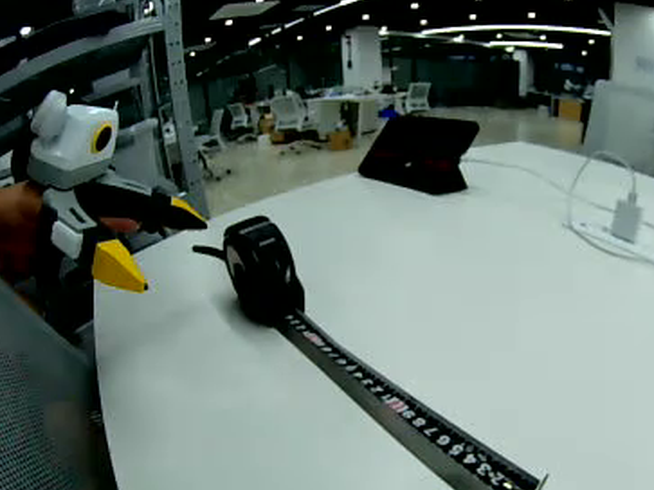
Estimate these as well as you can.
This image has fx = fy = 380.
Looking at this photo, what's the depth of the point at 608,18?
roughly 355.0 cm
between the point at 503,40 and the point at 483,442 which is further from camera
the point at 503,40
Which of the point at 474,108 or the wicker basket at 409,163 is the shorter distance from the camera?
I can't find the wicker basket in this picture.
What is the depth value of the blade at 395,411?
roughly 20.7 cm
